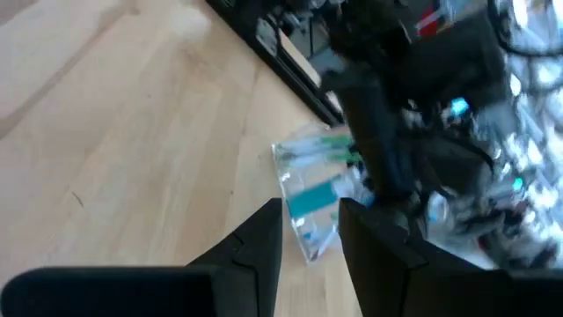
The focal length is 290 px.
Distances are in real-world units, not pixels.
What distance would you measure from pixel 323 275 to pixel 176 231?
0.237 metres

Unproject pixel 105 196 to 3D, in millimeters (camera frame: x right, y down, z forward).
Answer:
(-136, 28, 215)

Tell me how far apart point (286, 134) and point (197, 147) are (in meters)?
0.202

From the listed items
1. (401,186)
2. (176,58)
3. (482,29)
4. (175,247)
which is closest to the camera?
(482,29)

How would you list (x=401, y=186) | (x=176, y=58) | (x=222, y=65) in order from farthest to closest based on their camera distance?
(x=222, y=65)
(x=176, y=58)
(x=401, y=186)

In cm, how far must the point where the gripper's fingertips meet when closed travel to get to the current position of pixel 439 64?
17.7

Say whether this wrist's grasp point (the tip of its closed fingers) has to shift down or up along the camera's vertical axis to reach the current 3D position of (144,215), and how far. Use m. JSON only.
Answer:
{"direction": "down", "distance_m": 0.027}

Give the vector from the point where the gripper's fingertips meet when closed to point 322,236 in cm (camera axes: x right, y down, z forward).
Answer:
(4.3, 8.3, 27.1)

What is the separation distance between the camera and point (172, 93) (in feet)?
1.027

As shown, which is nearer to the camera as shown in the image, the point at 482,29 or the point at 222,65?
the point at 482,29

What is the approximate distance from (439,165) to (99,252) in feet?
0.910

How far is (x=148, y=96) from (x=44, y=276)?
0.933ft

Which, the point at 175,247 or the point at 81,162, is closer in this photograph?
the point at 81,162

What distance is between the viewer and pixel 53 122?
0.680ft

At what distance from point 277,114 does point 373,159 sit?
248mm

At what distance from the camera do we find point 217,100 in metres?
0.372

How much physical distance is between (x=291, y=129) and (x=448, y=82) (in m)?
0.310

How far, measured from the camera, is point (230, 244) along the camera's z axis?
0.068 meters

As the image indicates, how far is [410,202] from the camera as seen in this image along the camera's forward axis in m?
0.265

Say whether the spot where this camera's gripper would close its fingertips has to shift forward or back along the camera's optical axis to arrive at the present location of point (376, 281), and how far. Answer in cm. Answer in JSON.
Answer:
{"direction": "back", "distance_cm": 3.6}

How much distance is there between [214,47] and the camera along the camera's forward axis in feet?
1.359

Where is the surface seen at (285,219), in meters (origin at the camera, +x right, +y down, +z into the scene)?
(0.004, 0.080, 0.383)

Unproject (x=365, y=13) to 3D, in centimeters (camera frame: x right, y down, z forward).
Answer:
(7.5, -13.2, 25.5)

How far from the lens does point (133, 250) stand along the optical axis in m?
0.216

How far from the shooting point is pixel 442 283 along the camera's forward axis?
0.048 meters

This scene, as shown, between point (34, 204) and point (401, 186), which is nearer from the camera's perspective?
point (34, 204)

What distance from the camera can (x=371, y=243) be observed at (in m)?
0.075
